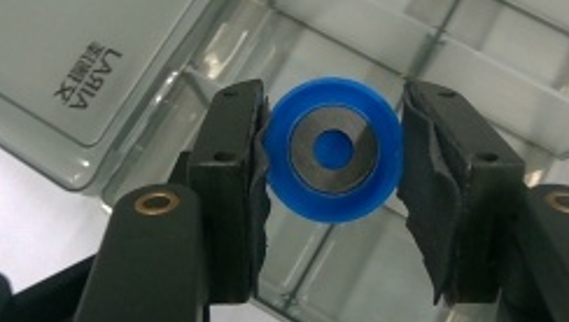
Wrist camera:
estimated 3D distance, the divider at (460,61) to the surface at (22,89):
6.3 in
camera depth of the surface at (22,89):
7.7 in
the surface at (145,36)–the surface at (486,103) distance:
5.1 in
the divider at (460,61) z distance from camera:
6.5 in
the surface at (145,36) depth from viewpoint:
7.6 in
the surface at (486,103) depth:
7.1 in
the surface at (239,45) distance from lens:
8.0 in
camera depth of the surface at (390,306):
7.1 in
